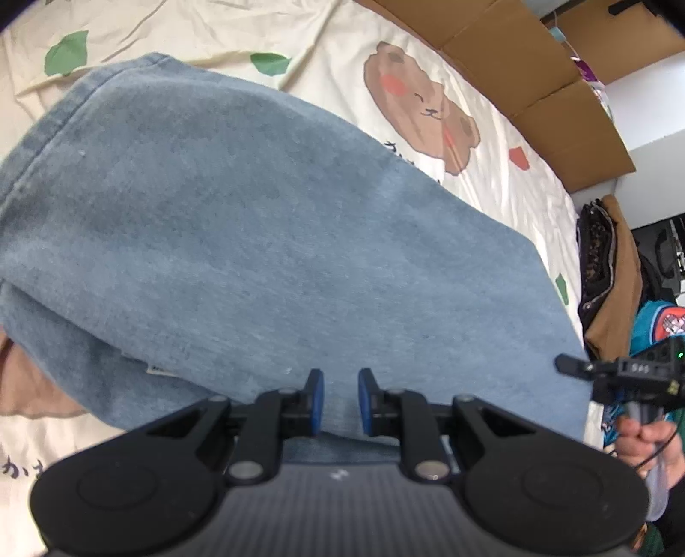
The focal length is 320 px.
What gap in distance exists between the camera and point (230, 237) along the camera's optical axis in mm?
169

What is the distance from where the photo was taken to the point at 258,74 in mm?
232

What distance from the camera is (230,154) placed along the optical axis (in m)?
0.17

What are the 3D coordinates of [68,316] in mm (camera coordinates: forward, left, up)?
(102, 121, -8)

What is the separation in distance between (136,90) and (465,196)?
0.33 m

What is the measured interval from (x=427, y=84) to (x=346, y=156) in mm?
267

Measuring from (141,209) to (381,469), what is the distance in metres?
0.16

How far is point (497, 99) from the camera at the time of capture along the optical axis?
1.635ft

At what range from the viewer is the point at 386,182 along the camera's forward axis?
0.24 meters

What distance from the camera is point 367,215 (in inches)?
9.06

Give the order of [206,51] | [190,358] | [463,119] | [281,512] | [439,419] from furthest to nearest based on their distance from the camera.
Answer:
[463,119] → [206,51] → [190,358] → [439,419] → [281,512]

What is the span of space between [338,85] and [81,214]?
271 millimetres

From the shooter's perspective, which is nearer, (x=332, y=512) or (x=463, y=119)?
(x=332, y=512)

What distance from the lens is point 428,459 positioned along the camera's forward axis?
0.213 feet

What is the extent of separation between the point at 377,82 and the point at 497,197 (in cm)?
21.9

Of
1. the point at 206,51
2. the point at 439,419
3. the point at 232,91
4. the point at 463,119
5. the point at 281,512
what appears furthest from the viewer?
the point at 463,119

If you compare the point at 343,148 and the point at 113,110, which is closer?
the point at 113,110

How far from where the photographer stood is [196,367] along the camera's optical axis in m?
0.14

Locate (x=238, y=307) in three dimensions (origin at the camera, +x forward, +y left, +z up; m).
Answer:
(0.160, 0.053, -0.004)

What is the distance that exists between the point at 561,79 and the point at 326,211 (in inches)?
23.50

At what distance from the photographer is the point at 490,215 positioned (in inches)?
13.96

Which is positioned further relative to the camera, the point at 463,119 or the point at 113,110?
the point at 463,119

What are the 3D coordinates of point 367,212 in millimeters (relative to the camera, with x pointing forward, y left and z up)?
(230, -20, 65)
